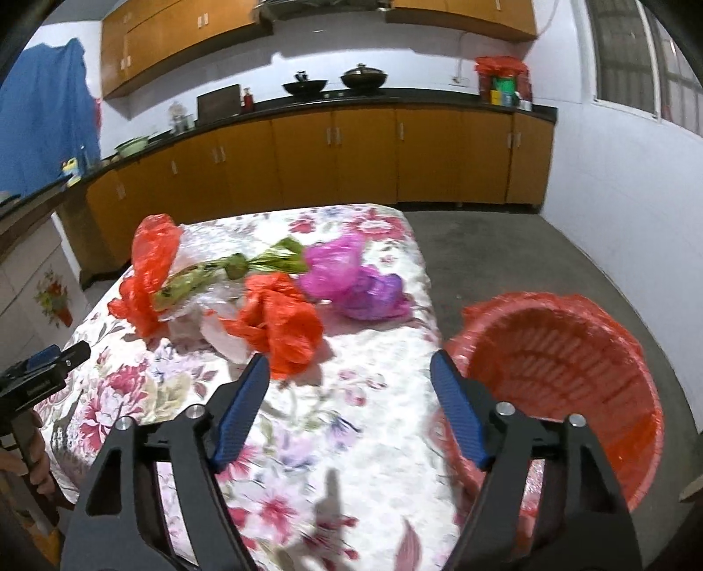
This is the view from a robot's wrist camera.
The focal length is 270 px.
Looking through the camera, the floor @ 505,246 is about 1342 millimeters away.
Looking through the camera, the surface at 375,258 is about 365 millimeters away.
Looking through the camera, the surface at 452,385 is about 87 millimeters away.
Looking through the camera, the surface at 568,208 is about 1330 millimeters away.
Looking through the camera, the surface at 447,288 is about 1110 millimeters away.
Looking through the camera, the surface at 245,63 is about 1492 millimeters away.
